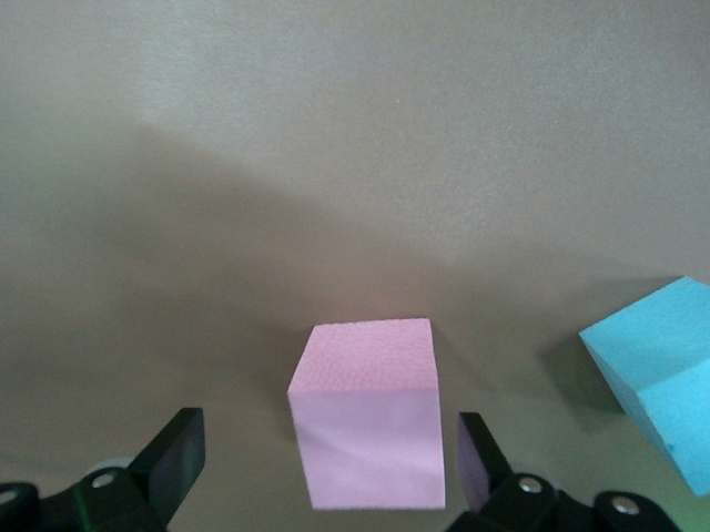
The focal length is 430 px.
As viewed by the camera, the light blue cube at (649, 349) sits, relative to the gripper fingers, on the right.
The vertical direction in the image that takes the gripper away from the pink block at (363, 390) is down.
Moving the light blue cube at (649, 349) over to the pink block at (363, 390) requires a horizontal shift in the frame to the left.
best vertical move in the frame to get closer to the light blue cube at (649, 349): up
